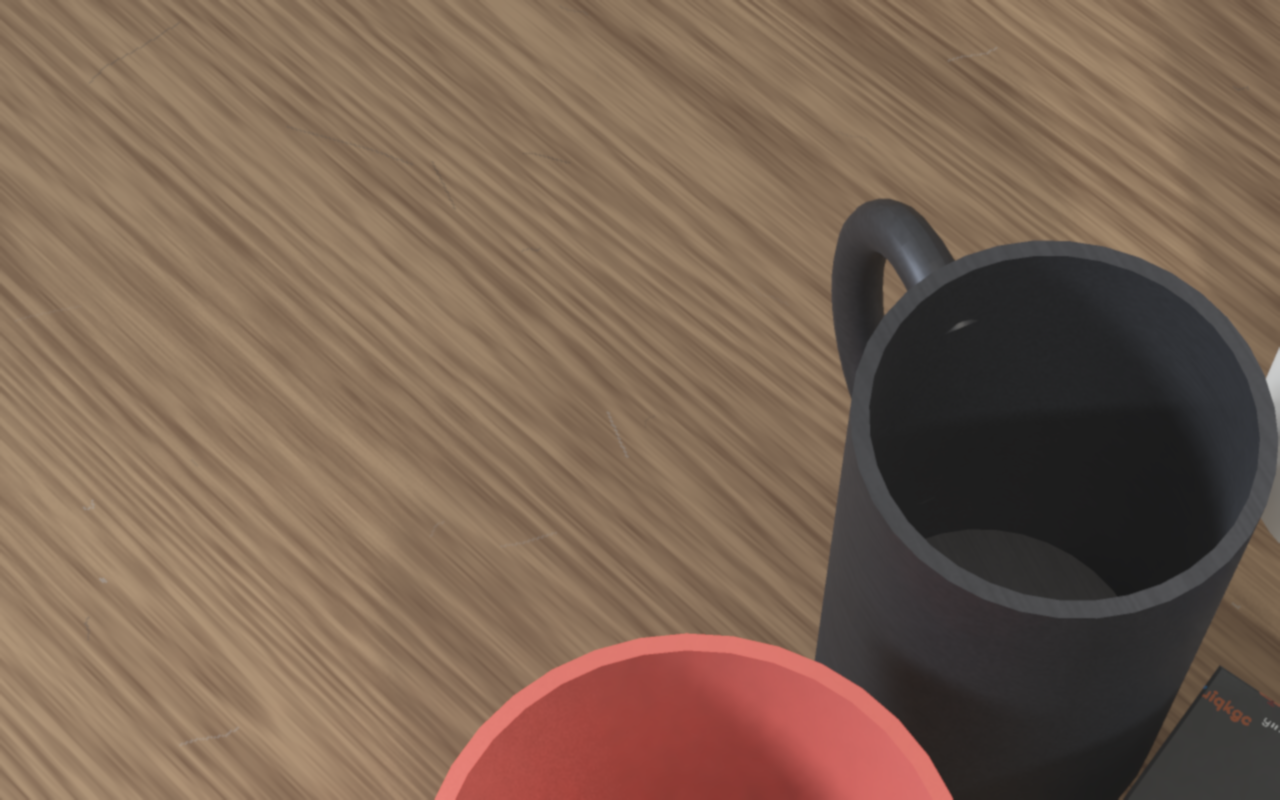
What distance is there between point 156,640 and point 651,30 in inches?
7.09

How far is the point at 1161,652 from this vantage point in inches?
17.05

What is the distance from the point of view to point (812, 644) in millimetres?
527

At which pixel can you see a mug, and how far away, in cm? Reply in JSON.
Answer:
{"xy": [1038, 488], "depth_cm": 51.5}

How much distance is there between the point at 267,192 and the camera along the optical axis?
0.578m

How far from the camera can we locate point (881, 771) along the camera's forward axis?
43.6cm

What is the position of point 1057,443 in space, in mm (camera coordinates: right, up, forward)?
(79, -8, 497)

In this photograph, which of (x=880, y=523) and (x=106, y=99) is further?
(x=106, y=99)

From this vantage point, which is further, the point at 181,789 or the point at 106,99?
the point at 106,99

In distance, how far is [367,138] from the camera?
0.585 m

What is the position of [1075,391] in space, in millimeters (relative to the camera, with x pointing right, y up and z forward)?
(79, 2, 478)

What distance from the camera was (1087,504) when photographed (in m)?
0.511

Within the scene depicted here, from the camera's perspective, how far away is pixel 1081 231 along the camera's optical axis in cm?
57.3

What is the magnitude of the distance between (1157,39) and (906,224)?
16.1 centimetres

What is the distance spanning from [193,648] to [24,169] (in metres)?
0.124

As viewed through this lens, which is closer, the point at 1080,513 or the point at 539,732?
the point at 539,732

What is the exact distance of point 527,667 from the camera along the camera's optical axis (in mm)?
525

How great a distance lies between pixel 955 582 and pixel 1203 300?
0.067 meters
